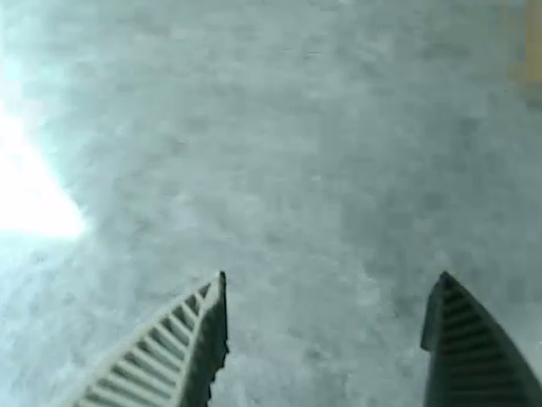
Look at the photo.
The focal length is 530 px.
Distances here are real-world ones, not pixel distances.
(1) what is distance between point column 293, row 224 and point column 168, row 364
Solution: I'd say 13.8 cm.
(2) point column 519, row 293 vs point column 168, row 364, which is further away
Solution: point column 519, row 293
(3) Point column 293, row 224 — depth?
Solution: Roughly 23.3 cm from the viewpoint.
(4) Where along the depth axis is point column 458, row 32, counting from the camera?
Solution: About 24.5 cm from the camera.
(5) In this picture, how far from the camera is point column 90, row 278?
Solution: 23.4 cm or so.
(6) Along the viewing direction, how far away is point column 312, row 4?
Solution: It's about 25.1 cm away.
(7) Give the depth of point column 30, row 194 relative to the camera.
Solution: It's roughly 24.2 cm from the lens.
